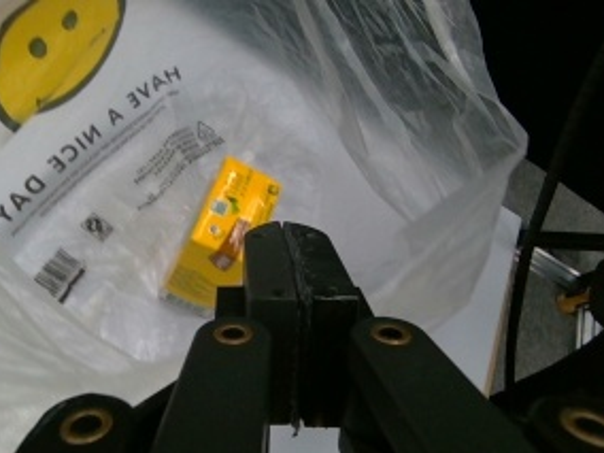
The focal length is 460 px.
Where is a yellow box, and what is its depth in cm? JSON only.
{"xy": [226, 226], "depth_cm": 26.1}
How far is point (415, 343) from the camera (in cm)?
7.2
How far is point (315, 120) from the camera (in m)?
0.451
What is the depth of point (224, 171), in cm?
27.6
